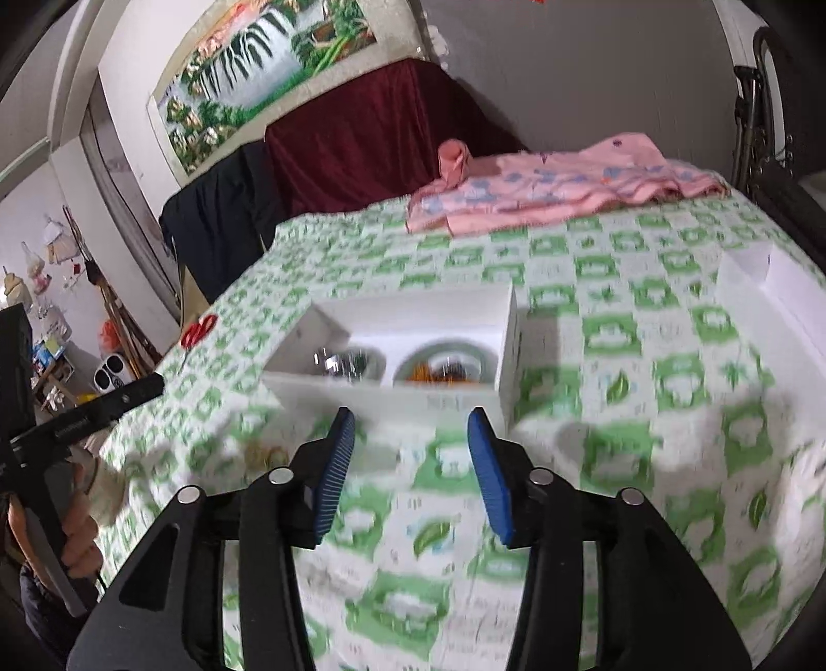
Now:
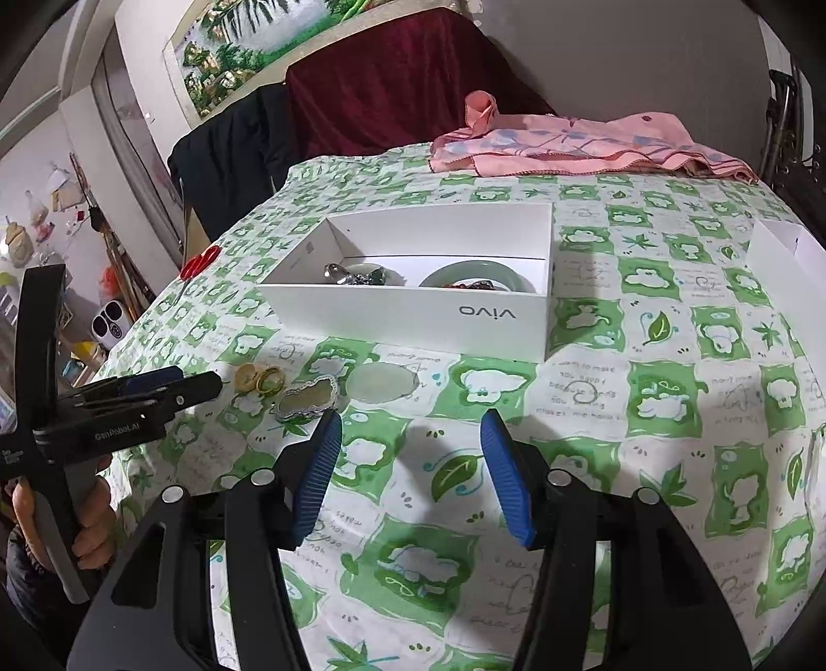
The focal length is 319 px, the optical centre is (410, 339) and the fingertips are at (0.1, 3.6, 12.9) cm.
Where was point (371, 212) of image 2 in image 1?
[353, 295]
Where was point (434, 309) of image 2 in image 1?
[409, 400]
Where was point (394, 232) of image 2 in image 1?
[374, 314]
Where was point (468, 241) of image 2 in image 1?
[441, 318]
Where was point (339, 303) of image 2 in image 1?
[328, 395]
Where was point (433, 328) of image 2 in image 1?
[409, 413]
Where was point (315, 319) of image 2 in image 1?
[310, 405]
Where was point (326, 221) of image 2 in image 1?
[312, 305]
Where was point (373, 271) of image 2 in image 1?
[357, 357]
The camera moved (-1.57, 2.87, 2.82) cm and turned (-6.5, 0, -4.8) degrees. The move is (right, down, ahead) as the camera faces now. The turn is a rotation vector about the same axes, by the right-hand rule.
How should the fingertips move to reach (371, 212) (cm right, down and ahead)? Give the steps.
Match in image 1: (353, 295)
Lens distortion: too large to triangulate
Depth by eye ≈ 23.5 cm
Right of the camera ≈ -3.1 cm
Down from the camera ≈ -10.0 cm
From the fingertips = (right, down, depth) − fingertips = (-3.1, -10.0, 23.5) − (0.1, 3.6, 12.9) = (-3.2, -13.6, 10.6) cm
If I closed now, would that point be between the fingertips? no
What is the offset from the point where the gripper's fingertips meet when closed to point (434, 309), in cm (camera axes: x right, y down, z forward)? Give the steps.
Match in image 1: (409, 400)
Lens distortion: small
With the camera's turn undone = (409, 400) rotated by (6.5, 0, 4.8) degrees = (405, 363)
Disparity in y = 363 − 309 = 54 px
Pixels from centre = 363 − 339 = 24 px
Depth = (focal length × move down − pixels from centre × move ahead) ÷ disparity = (319 × 2.87 − 24 × 2.82) ÷ 54 = (915.53 − 67.68) ÷ 54 = 847.85 ÷ 54 = 15.7 cm
Right of the camera = (x − centre x) × depth ÷ focal length = (434 − 410) × 15.7 ÷ 319 = 1.2 cm
Down from the camera = (y − centre y) × depth ÷ focal length = (309 − 339) × 15.7 ÷ 319 = -1.5 cm
From the fingertips = (right, down, depth) − fingertips = (1.2, -1.5, 15.7) − (0.1, 3.6, 12.9) = (1.1, -5.1, 2.8) cm
If I closed now, would that point be between the fingertips? no
